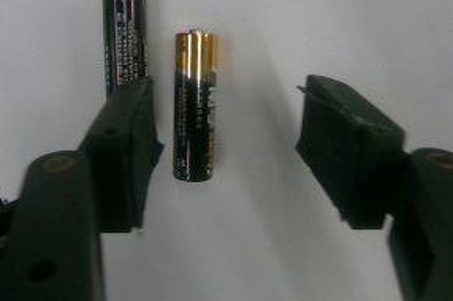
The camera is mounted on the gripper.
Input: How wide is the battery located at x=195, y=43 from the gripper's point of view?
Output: The battery located at x=195, y=43 is roughly 1.3cm across.
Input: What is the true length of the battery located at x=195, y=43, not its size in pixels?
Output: The overall length of the battery located at x=195, y=43 works out to 4.9cm.
